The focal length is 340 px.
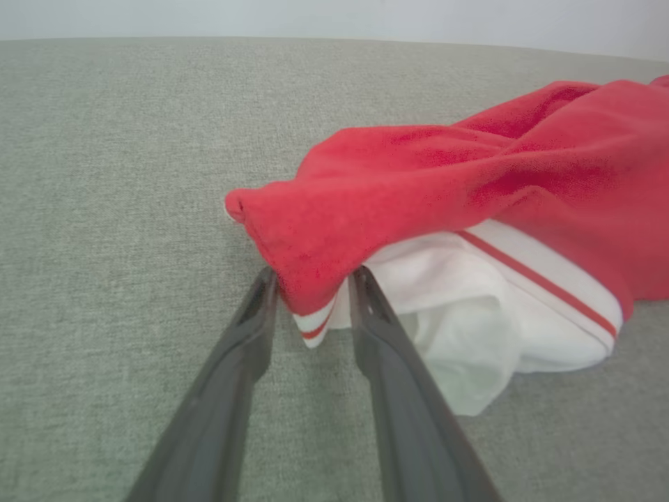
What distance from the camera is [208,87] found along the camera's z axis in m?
0.23

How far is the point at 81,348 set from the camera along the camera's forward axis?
0.12 meters

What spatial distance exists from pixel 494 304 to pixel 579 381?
8.0 centimetres

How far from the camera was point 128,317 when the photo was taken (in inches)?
5.00

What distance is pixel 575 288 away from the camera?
133mm

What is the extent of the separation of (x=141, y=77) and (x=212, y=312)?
0.630ft

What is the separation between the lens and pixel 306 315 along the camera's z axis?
0.356 feet

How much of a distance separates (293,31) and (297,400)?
0.50m

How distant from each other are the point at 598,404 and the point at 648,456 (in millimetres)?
29

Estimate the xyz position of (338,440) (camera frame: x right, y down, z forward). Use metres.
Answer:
(0.001, 0.069, 0.119)

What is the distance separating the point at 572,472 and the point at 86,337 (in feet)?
0.65

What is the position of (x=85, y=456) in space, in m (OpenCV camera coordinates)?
(-0.084, 0.069, 0.101)

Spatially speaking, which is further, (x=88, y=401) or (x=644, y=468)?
(x=644, y=468)

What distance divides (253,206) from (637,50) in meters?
0.83

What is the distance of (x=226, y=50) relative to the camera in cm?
27.1

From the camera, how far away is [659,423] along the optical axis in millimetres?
147

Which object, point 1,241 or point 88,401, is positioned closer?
point 88,401

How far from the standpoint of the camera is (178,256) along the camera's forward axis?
0.14 metres

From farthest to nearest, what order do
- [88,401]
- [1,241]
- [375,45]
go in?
[375,45]
[1,241]
[88,401]

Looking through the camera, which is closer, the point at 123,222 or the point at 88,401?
the point at 88,401

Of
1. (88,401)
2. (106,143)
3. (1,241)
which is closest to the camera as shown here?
(88,401)

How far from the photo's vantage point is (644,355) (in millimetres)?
161

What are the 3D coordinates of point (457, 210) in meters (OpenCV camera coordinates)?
(0.042, -0.014, 0.119)
